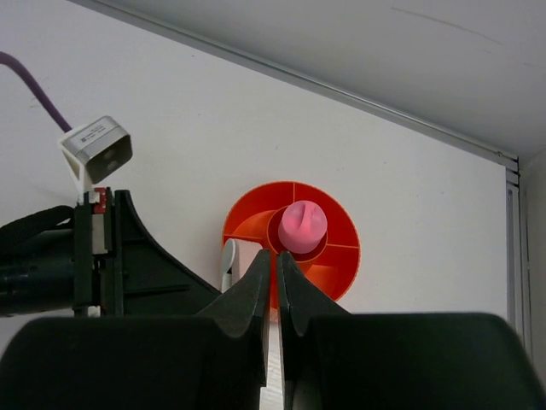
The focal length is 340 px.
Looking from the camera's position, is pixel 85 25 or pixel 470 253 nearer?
pixel 470 253

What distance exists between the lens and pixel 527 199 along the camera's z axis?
59.6 centimetres

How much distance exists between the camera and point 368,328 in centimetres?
3.6

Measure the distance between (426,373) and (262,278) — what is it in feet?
0.274

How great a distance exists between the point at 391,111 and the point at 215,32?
37.1 centimetres

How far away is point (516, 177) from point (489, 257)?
214 mm

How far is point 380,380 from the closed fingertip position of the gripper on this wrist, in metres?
0.117

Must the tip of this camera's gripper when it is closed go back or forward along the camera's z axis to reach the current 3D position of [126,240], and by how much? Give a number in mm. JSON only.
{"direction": "forward", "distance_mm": 92}

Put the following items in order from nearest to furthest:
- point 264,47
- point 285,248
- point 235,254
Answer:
point 235,254 → point 285,248 → point 264,47

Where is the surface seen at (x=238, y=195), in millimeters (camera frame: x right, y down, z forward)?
(-58, -20, 476)

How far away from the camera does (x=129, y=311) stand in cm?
22.9

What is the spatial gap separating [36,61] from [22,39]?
56 mm

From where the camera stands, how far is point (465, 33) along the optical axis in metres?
0.507

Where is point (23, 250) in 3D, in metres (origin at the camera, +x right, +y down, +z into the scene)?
(-0.167, 0.027, 0.217)

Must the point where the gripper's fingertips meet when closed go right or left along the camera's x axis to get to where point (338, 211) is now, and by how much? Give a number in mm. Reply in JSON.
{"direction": "right", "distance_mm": 70}

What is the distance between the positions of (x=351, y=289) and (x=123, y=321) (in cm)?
43.0

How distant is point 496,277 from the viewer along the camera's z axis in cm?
48.4

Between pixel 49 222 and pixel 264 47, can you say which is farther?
pixel 264 47

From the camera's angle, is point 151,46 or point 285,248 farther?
point 151,46

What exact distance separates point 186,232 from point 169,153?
0.130 meters

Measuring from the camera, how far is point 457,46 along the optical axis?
525mm

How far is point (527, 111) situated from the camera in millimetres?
570

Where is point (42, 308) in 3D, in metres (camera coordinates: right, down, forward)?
(-0.158, 0.066, 0.221)

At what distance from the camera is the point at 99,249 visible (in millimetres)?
225

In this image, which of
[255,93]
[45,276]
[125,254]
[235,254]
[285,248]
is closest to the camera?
[45,276]

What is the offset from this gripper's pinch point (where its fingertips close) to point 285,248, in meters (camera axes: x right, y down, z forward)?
(0.009, 0.016, 0.173)

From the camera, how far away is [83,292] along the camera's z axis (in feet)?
0.678
